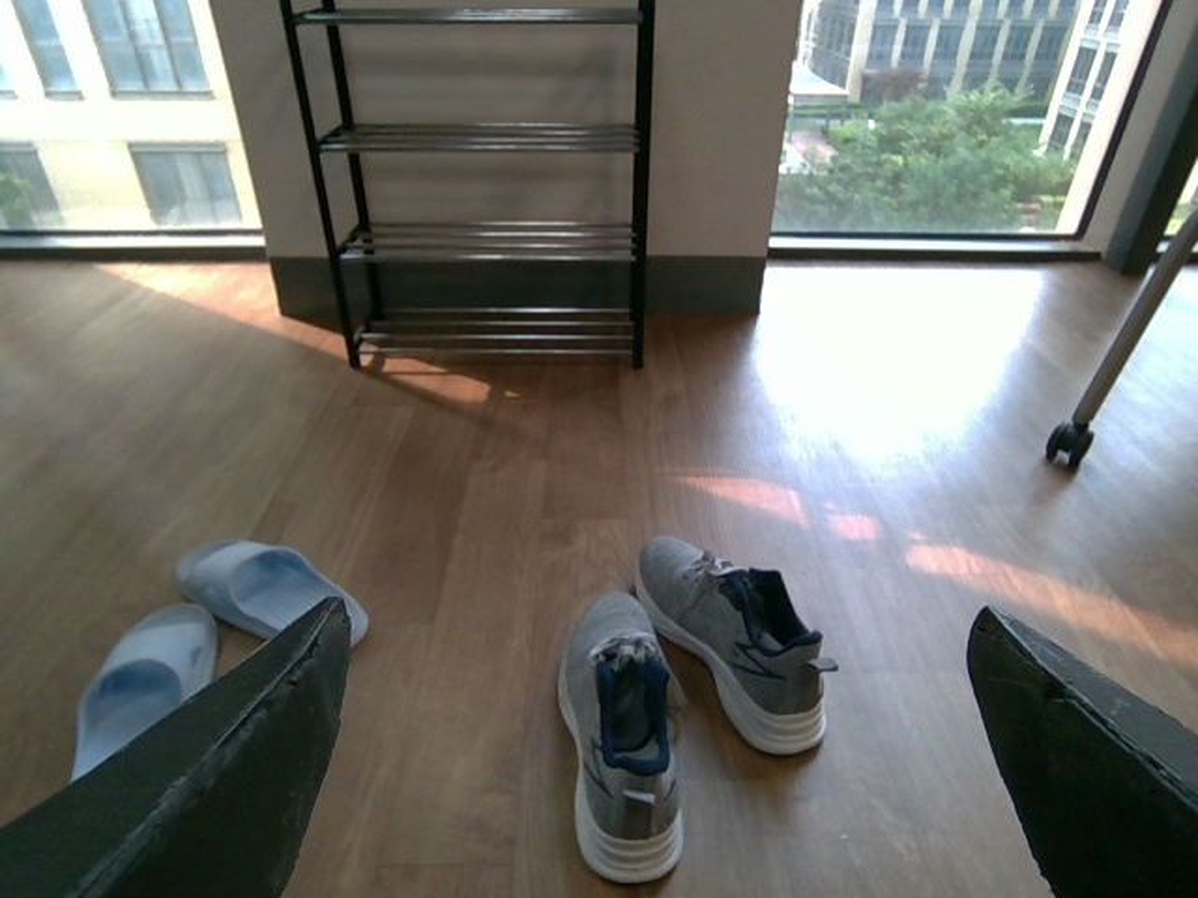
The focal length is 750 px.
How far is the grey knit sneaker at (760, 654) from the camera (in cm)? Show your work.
Physical size ≈ 24.2 cm
Endpoints: (667, 537), (823, 734)
Apparent size = √((823 - 667)² + (734 - 537)²) = 251 px
Distance from the camera = focal length × physical size / apparent size = 750 × 24.2 / 251 = 72.3 cm
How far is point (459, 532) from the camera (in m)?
0.894
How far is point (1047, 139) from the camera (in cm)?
166.7
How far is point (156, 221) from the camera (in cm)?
169.1
